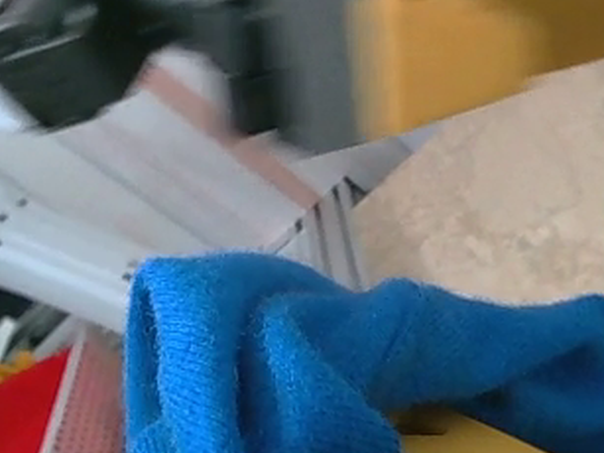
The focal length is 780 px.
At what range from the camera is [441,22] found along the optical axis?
0.554ft

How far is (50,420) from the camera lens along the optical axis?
880 mm

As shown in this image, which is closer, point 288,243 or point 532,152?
point 532,152

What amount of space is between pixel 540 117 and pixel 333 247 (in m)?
0.255

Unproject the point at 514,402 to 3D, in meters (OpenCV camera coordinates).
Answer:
(0.025, 0.020, 0.091)

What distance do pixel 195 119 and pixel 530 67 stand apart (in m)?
0.676

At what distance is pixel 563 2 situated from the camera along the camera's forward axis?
215 millimetres

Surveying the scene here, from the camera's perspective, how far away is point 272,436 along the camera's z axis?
64 millimetres

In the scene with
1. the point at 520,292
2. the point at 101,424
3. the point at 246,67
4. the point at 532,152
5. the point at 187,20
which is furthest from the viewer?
the point at 101,424

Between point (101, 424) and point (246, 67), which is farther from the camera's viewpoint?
point (101, 424)

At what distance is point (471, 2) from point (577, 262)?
0.400 metres

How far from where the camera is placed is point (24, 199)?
53.1cm

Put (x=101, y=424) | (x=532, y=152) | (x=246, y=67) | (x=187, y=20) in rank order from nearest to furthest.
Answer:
(x=246, y=67) → (x=187, y=20) → (x=532, y=152) → (x=101, y=424)

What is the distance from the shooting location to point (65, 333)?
94.8 centimetres

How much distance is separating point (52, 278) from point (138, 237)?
37.8cm

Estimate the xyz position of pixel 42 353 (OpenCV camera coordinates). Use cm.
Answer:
(-31.8, 15.4, 99.1)

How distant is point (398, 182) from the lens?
0.778 meters

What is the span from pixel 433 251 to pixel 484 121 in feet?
0.471

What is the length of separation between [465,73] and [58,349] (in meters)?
0.858

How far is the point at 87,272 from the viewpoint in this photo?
1.721ft

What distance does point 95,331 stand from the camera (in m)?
0.914

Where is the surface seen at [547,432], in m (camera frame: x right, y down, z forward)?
(0.030, 0.025, 0.094)
